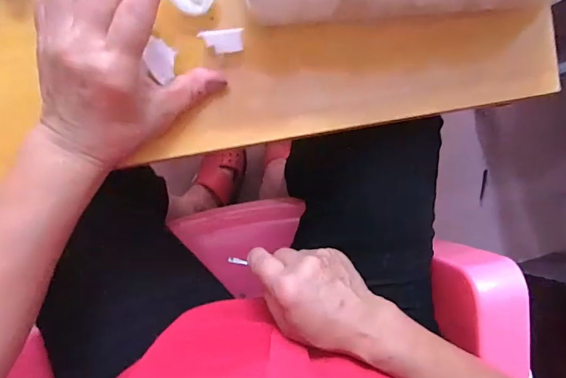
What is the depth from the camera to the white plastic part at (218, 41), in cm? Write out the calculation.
Edge pixels: (198, 36), (243, 32)
True size parallel to the image plane ≈ 3.4 cm
Size in pixels = √((243 - 198)² + (36 - 32)²) = 45 px
Focal length ≈ 400 px
Depth = focal length · true size / size in pixels = 400 · 3.4 / 45 = 30.2 cm
